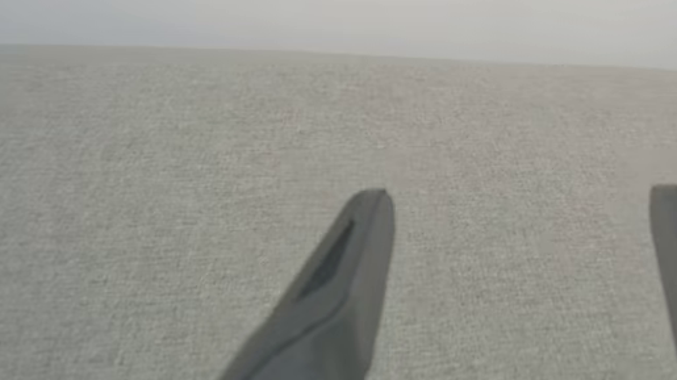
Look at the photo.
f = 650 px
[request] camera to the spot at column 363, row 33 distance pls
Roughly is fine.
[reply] It's roughly 0.63 metres from the lens.
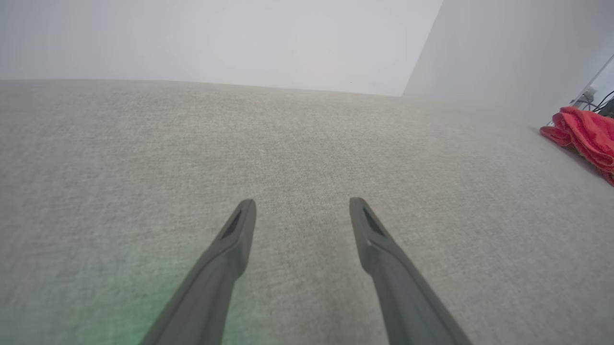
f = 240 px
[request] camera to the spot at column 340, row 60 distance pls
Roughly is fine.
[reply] It's roughly 0.53 metres from the lens.
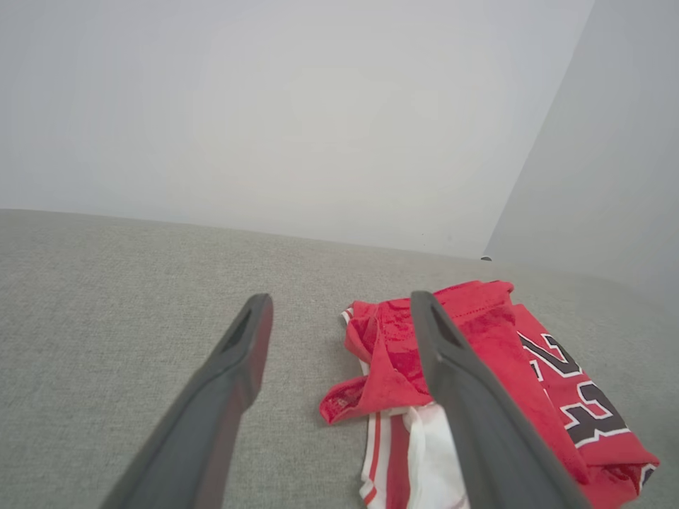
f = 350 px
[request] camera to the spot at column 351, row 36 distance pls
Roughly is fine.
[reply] It's roughly 0.52 metres from the lens.
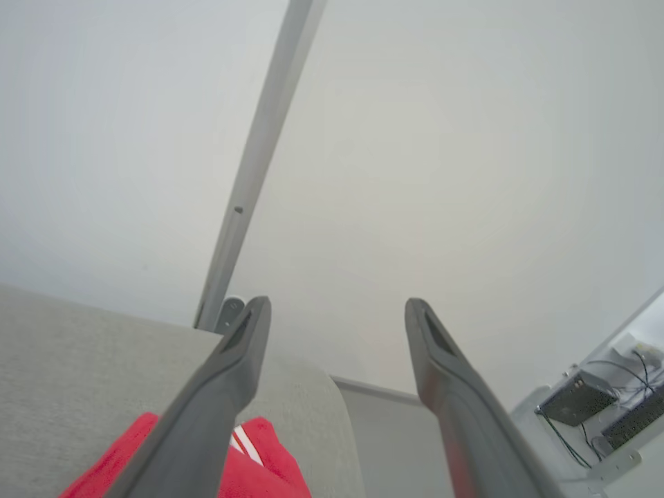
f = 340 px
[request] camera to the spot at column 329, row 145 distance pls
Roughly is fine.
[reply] It's roughly 0.55 metres from the lens.
